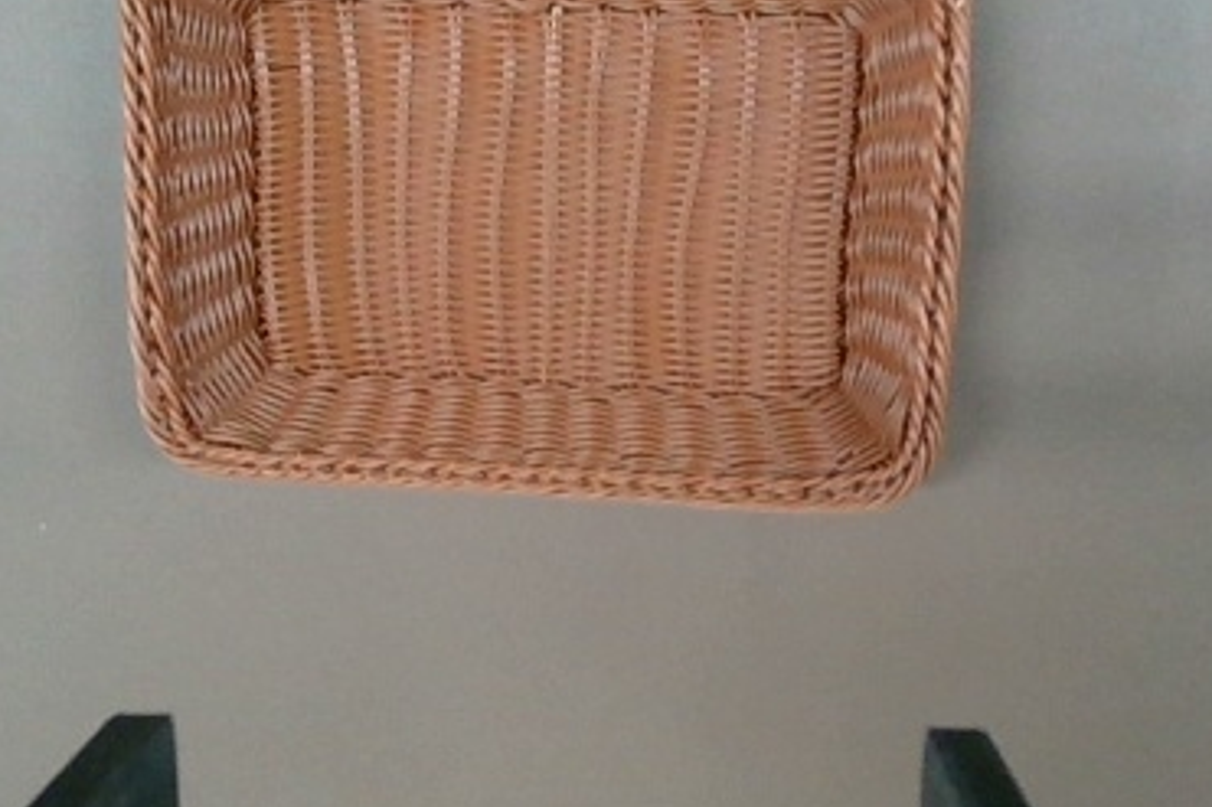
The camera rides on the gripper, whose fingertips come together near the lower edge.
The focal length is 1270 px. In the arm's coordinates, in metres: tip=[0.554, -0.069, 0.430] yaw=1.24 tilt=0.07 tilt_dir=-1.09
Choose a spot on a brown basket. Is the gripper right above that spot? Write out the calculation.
Brown basket: pixel (194, 204)
Going straight down, the gripper lands at: (651, 326)
Gap right in the picture ≈ -0.198 m
Gap up in the picture ≈ 0.063 m
Picture right, in the arm's axes = (cos(yaw), sin(yaw)) = (cos(1.24), sin(1.24)) = (0.325, 0.946)
Picture up, in the arm's axes = (-sin(yaw), cos(yaw)) = (-0.946, 0.325)
Move = gap right × picture right + gap up × picture up = -0.198 × (0.325, 0.946) + 0.063 × (-0.946, 0.325) = (-0.124, -0.167) m
Target = tip + move = (0.554, -0.069) + (-0.124, -0.167) = (0.430, -0.236) m
Distance to move = √((-0.124)² + (-0.167)²) = 0.208 m
Lined up (within 0.02 m)? 0.208 ≥ 0.02, so no
